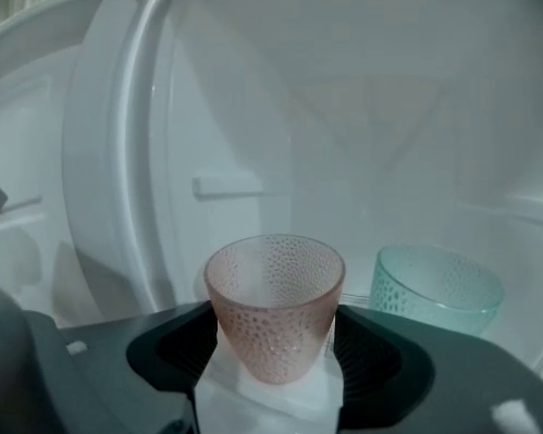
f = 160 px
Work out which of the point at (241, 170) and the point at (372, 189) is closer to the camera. the point at (241, 170)
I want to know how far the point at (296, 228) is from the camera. approximately 21.8 centimeters
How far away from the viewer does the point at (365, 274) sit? approximately 18.9 centimeters
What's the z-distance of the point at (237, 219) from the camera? approximately 13.8 centimeters
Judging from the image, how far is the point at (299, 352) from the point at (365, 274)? approximately 16.8 centimeters
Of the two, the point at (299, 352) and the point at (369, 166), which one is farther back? the point at (369, 166)
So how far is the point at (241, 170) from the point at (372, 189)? approximately 14.7 centimeters
